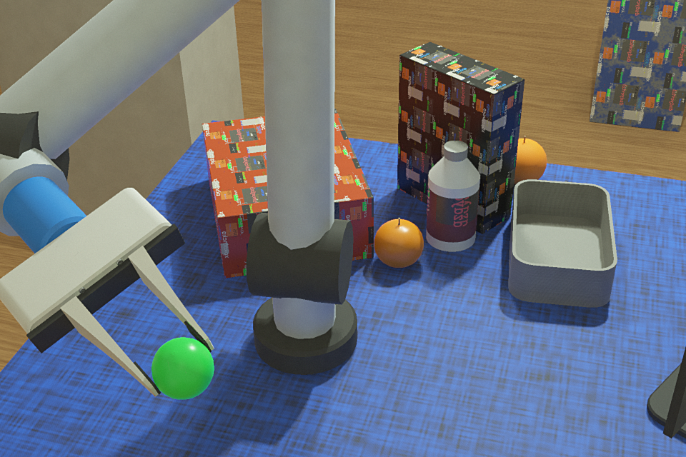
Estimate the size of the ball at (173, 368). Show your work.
Physical size ≈ 4.2 cm
Opposite edges: (151, 371), (213, 365)
Size in the image = √((213 - 151)² + (371 - 365)²) = 62 px
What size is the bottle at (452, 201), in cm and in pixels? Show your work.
Physical size ≈ 14.8 cm
Opposite edges: (449, 250), (456, 141)
Size in the image = √((456 - 449)² + (250 - 141)²) = 109 px
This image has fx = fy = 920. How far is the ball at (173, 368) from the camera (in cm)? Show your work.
Depth = focal length · physical size / size in the image = 920 · 4.2 / 62 = 62.3 cm
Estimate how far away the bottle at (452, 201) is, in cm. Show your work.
Depth = focal length · physical size / size in the image = 920 · 14.8 / 109 = 124.9 cm
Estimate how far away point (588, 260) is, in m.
1.192
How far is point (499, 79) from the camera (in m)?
1.158
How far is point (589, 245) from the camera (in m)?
1.219
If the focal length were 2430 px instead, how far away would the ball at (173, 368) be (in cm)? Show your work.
Depth = focal length · physical size / size in the image = 2430 · 4.2 / 62 = 164.6 cm
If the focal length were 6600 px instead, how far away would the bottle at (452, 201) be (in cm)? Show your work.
Depth = focal length · physical size / size in the image = 6600 · 14.8 / 109 = 896.1 cm
